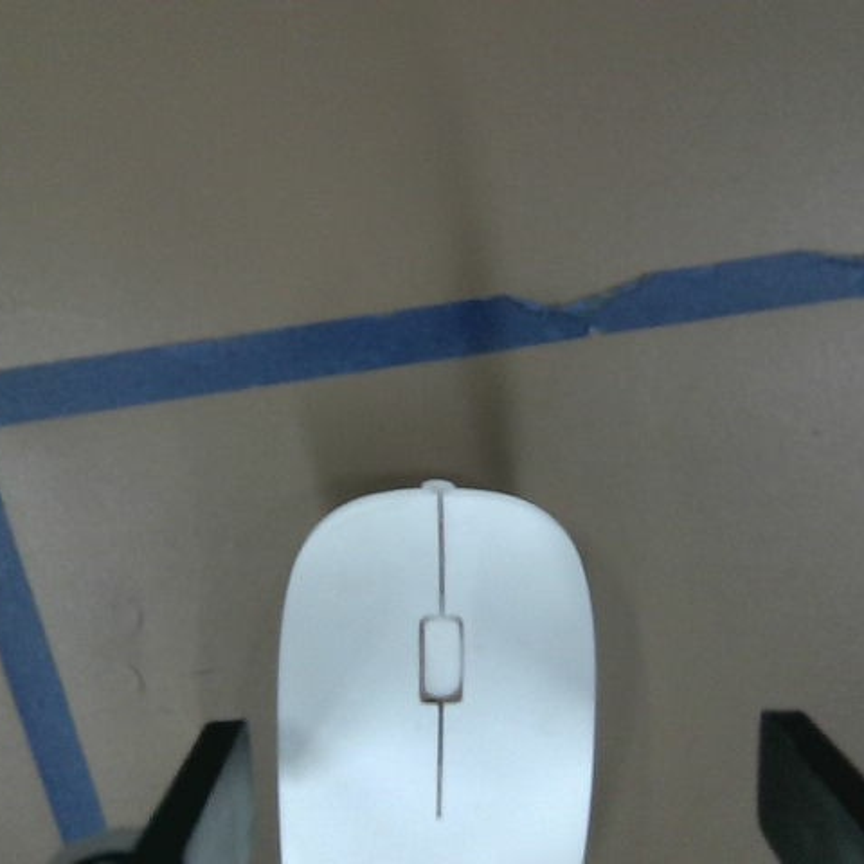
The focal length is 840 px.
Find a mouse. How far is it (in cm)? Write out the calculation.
Location: (440, 683)
Edge pixels: (278, 672), (594, 672)
Size in the image = 594 - 278 = 316 px
Real size ≈ 5.7 cm
Distance = focal length * real size / size in the image = 840 * 5.7 / 316 = 15.2 cm
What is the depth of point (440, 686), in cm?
14.7
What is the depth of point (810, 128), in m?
0.145
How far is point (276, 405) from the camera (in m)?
0.153
